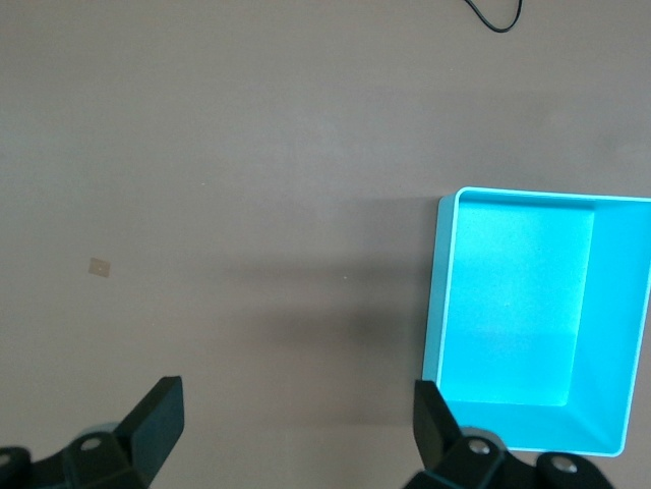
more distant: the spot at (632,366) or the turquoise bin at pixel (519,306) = The turquoise bin at pixel (519,306)
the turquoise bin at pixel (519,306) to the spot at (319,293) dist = 28.7 cm
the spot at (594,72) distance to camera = 52.9 cm
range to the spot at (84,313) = 56.3 cm
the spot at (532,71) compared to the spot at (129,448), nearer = The spot at (129,448)
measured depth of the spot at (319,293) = 56.1 cm
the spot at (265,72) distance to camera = 52.8 cm
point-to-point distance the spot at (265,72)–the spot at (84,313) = 42.6 cm
